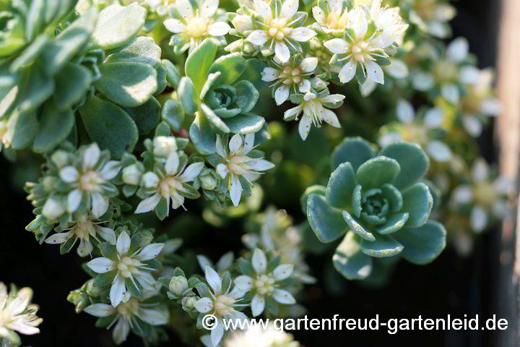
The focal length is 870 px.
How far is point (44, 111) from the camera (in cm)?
12.0
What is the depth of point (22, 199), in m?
0.171
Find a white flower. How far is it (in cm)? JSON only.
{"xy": [129, 316], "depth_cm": 13.5}
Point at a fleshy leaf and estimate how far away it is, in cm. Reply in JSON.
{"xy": [422, 242], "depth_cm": 13.8}
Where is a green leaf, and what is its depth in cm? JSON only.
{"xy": [68, 43], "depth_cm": 11.2}
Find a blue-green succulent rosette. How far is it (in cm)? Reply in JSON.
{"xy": [376, 207], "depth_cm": 13.7}
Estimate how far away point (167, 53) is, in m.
0.146
